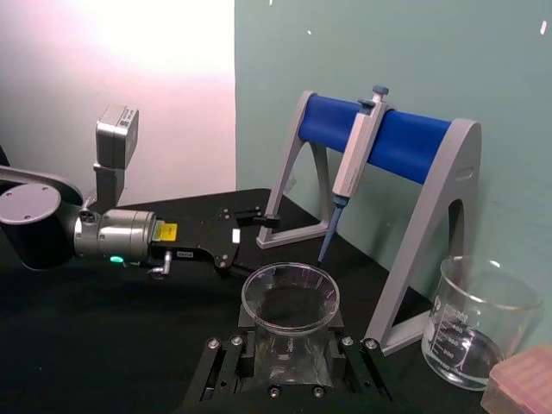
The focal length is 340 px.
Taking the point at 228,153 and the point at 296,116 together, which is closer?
the point at 296,116

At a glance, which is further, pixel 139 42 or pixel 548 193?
pixel 139 42

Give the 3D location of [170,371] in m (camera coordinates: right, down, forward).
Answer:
(-0.112, 0.178, 0.365)

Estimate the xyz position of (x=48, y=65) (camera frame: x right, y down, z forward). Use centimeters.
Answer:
(-54.7, -34.3, 81.6)

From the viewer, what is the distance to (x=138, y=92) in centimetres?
91.9

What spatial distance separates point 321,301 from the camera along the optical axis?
0.171 metres

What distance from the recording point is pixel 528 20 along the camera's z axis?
1.111ft

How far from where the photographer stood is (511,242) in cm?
38.5

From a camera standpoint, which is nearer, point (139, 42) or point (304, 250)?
point (304, 250)

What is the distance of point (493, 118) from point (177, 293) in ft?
1.510

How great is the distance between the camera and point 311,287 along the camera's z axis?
17.3cm

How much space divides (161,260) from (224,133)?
2.452ft

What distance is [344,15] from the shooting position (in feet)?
1.867

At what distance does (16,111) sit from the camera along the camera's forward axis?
828 millimetres

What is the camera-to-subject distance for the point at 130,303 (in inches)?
18.14

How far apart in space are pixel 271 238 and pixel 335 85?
0.993 feet

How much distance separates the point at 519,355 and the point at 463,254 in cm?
11.5
